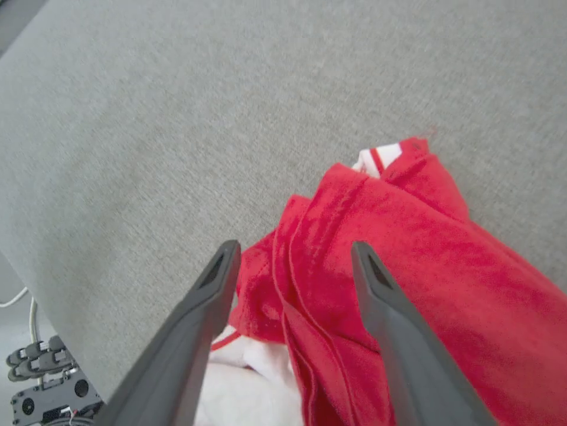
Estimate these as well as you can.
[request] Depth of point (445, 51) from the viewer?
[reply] Point (445, 51) sits about 16.7 centimeters away.
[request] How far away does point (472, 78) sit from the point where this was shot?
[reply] Somewhere near 15.8 centimeters.
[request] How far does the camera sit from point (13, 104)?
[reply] Estimated at 28.2 centimeters.
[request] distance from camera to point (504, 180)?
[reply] Estimated at 13.9 centimeters.
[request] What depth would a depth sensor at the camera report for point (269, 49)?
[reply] 20.2 centimeters, roughly.
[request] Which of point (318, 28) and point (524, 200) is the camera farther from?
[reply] Point (318, 28).
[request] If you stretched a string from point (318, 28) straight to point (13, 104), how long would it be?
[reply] Roughly 29.9 centimeters.
